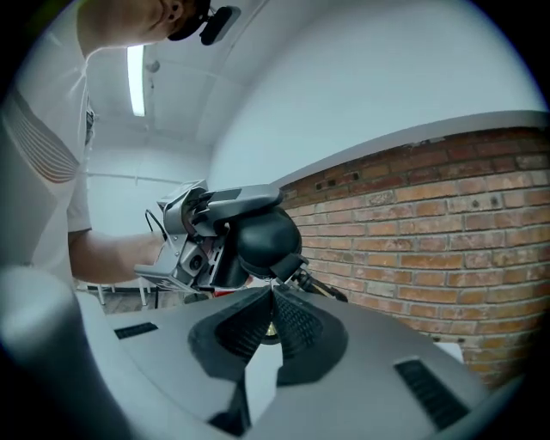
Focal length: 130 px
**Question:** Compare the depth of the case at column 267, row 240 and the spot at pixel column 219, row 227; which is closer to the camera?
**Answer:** The case at column 267, row 240 is closer.

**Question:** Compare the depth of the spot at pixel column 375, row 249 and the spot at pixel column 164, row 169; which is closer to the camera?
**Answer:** The spot at pixel column 375, row 249 is closer.

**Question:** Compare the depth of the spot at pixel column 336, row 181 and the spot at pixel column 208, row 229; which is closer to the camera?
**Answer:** The spot at pixel column 208, row 229 is closer.

